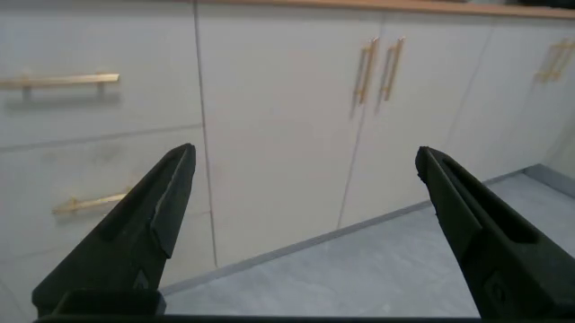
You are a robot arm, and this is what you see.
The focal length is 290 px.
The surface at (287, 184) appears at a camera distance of 837 millimetres.
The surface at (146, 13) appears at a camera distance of 472 millimetres.
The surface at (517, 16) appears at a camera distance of 894 millimetres.
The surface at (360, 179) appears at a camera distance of 989 millimetres.
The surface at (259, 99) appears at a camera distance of 652 millimetres.
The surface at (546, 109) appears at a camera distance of 1369 millimetres.
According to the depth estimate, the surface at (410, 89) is 858 millimetres from the camera.
